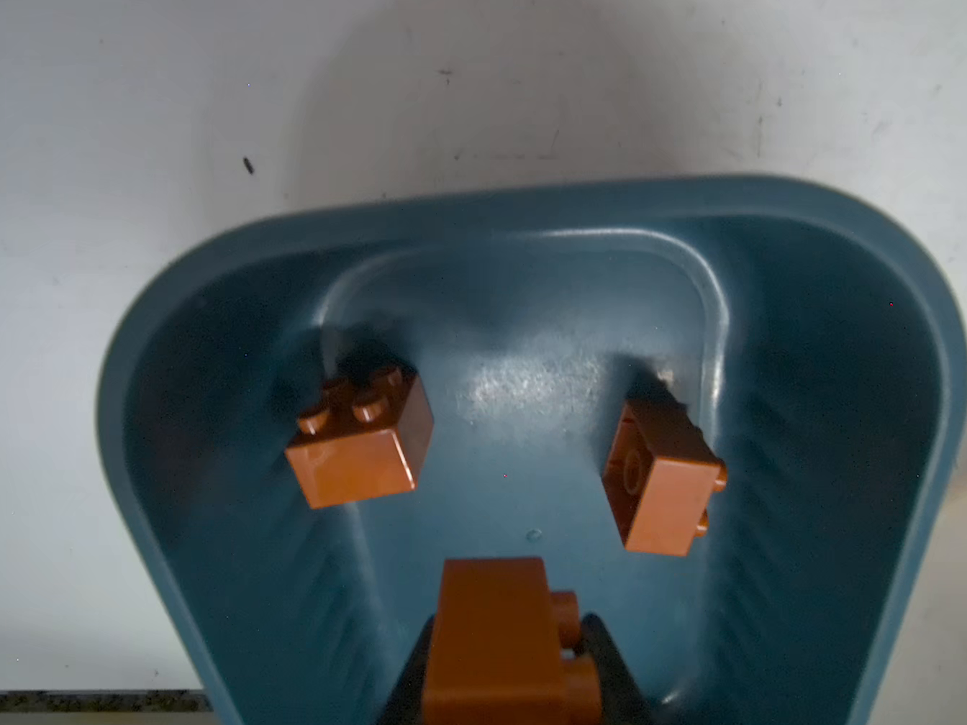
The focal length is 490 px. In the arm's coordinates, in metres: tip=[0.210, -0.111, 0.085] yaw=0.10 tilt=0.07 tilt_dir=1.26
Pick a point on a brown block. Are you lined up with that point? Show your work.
Brown block: pixel (357, 451)
Spot straight below the gripper: (500, 432)
Offset right in the picture: about -0.038 m
Offset up in the picture: about 0.013 m (measured in the arm's xy plane; from this camera angle, the point appears below the landing spot)
Picture right, in the arm's axes = (cos(yaw), sin(yaw)) = (cos(0.10), sin(0.10)) = (0.995, 0.100)
Picture up, in the arm's axes = (-sin(yaw), cos(yaw)) = (-0.100, 0.995)
Move = offset right * picture right + offset up * picture up = -0.038 * (0.995, 0.100) + 0.013 * (-0.100, 0.995) = (-0.039, 0.009) m
Target = tip + move = (0.210, -0.111) + (-0.039, 0.009) = (0.171, -0.102) m
Distance to move = sqrt((-0.039)^2 + 0.009^2) = 0.040 m
Lined up (within 0.02 m)? 0.040 >= 0.02, so no
